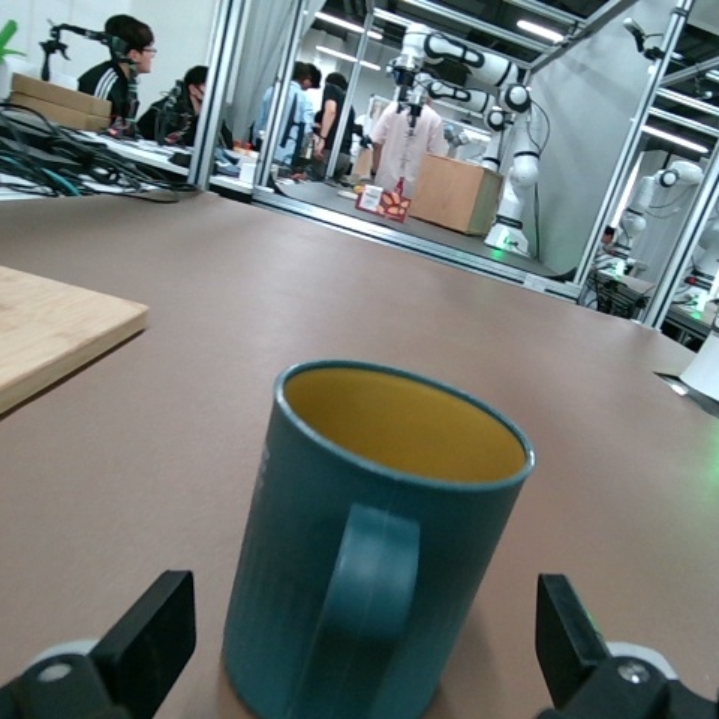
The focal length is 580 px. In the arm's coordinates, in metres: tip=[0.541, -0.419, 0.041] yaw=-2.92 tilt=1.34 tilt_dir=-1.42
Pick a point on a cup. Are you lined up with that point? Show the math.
Cup: at (391, 478)
Where the gripper would land if lowered vertically: (327, 712)
Error right in the picture ≈ -0.005 m, after correcting for the viewing angle (in raw pixels, the point is right of the landing spot)
Error up in the picture ≈ -0.013 m, after correcting for the viewing angle (in raw pixels, the point is above the landing spot)
Picture right, in the arm's axes = (cos(yaw), sin(yaw)) = (cos(-2.92), sin(-2.92)) = (-0.976, -0.220)
Picture up, in the arm's axes = (-sin(yaw), cos(yaw)) = (0.220, -0.976)
Move = error right · picture right + error up · picture up = -0.005 · (-0.976, -0.220) + (-0.013) · (0.220, -0.976) = (0.002, 0.014) m
Target = tip + move = (0.541, -0.419) + (0.002, 0.014) = (0.543, -0.405) m
Length of the move = √(0.002² + 0.014²) = 0.014 m
Lined up (within 0.02 m)? 0.014 < 0.02, so yes
